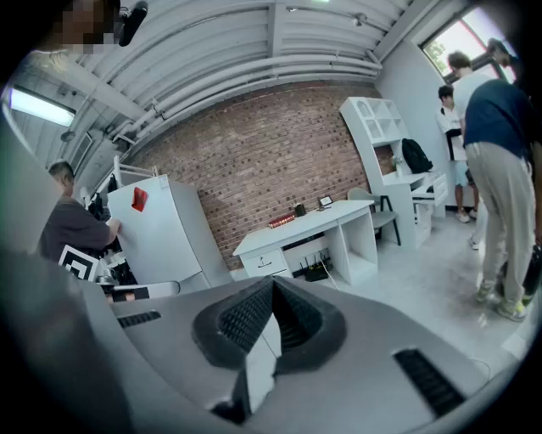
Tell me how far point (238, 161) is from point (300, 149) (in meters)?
0.734

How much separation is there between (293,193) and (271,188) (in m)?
0.247

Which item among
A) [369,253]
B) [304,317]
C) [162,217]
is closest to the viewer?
[304,317]

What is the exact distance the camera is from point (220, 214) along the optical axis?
1441 mm

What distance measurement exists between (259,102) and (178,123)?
1136mm

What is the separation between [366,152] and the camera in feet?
3.967

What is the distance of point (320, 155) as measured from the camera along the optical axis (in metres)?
1.390

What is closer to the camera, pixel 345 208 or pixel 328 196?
pixel 345 208

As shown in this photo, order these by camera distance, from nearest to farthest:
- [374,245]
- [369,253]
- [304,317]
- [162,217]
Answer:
1. [304,317]
2. [162,217]
3. [374,245]
4. [369,253]

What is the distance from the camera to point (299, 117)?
1330 mm

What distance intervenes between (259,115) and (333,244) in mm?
1698

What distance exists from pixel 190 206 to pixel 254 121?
1.212 meters

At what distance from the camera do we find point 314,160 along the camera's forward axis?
1396 mm

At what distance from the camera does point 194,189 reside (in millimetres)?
1301

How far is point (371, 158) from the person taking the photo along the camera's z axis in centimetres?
117.4

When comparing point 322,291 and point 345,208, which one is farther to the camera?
point 345,208

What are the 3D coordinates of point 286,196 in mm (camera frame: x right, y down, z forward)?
(174, -232, 1437)

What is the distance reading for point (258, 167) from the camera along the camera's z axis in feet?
4.567

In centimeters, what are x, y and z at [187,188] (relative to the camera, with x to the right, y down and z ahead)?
(-83.1, -27.5, 112.4)

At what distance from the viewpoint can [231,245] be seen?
58.43 inches

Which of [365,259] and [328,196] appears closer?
[365,259]

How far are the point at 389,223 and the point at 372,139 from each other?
102.3 cm

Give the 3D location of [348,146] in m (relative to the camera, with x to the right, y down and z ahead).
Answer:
(0.997, -0.910, 1.382)
